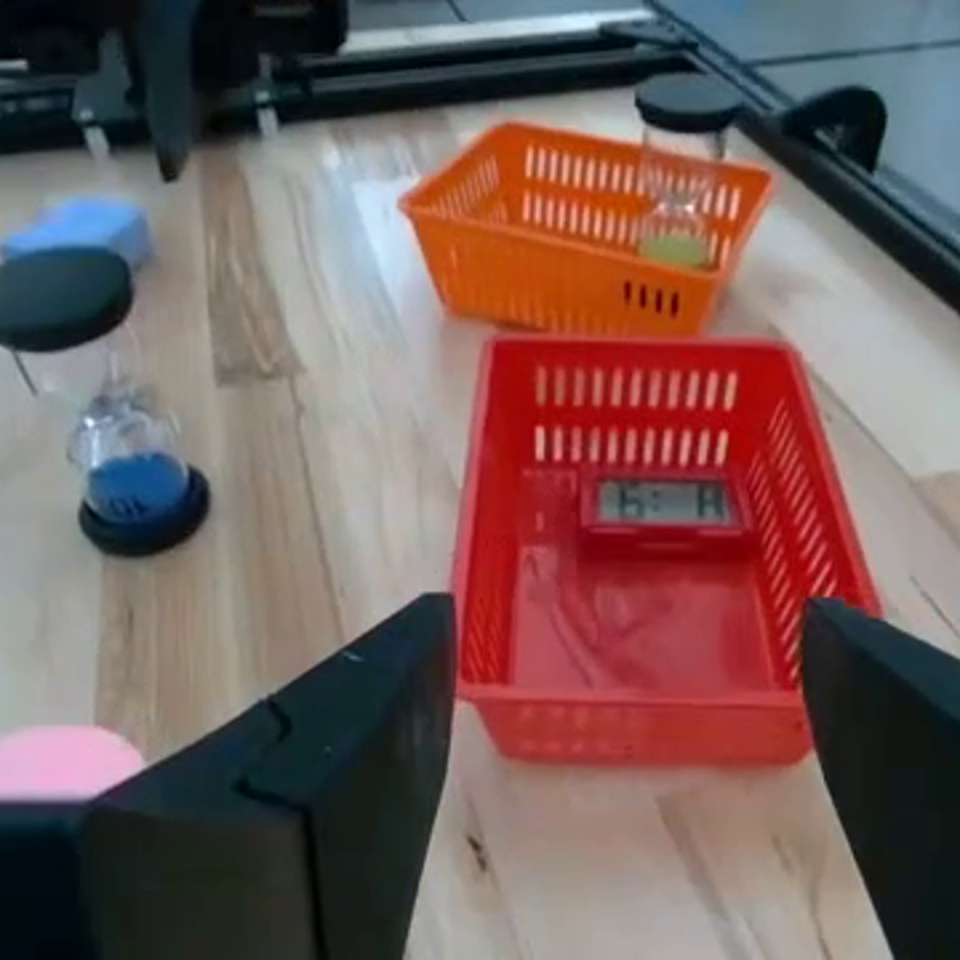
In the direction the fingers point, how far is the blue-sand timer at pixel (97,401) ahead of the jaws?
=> around 0.176 meters
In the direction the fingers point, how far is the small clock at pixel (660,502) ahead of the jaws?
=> around 0.198 meters
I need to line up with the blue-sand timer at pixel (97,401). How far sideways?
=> left: 0.158 meters
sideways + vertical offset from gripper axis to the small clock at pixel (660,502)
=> right: 0.029 meters, then down: 0.061 meters
